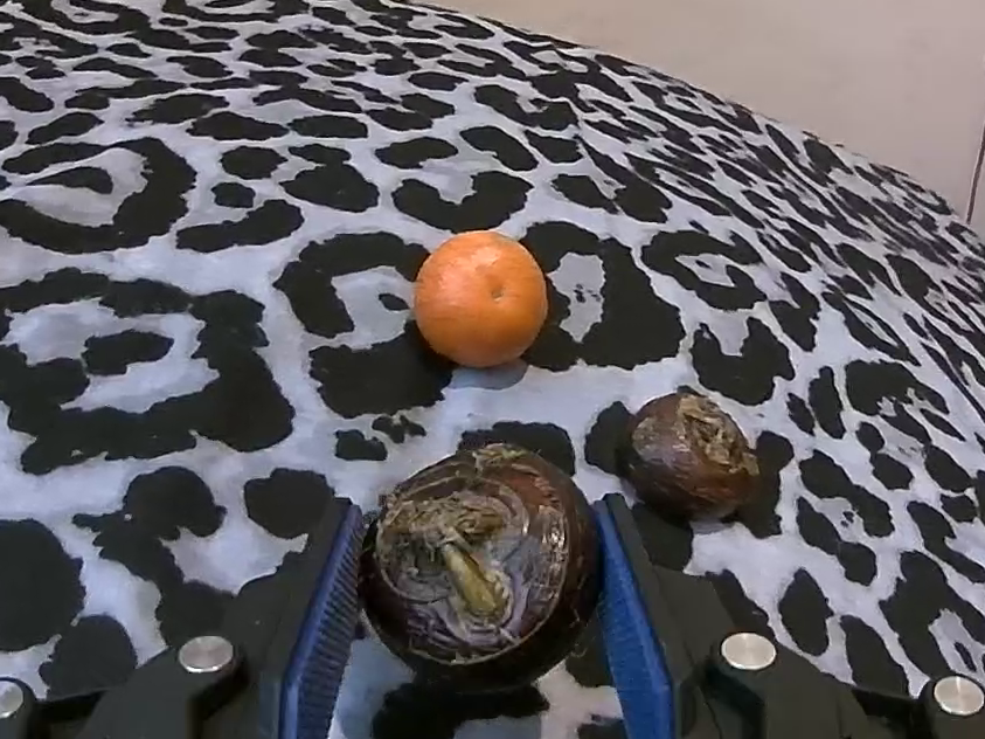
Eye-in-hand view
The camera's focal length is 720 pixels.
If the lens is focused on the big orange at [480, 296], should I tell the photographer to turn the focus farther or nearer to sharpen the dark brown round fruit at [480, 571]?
nearer
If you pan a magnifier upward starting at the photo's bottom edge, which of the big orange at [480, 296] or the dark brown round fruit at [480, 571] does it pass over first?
the dark brown round fruit
